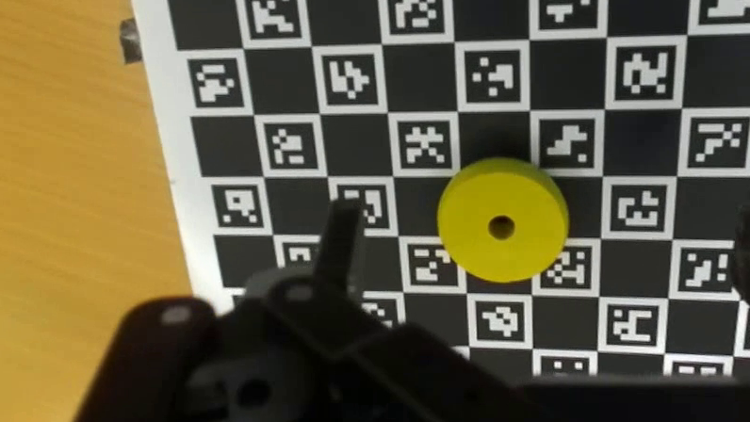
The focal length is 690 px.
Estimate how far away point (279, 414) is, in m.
0.12
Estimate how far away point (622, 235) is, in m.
0.20
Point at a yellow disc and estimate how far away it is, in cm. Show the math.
Position in the image: (504, 212)
Edges: (437, 220), (567, 220)
Apparent size = 567 - 437 = 130 px
Actual size ≈ 3.6 cm
Distance from the camera = focal length * actual size / apparent size = 690 * 3.6 / 130 = 19.1 cm
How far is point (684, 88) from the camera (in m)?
0.18
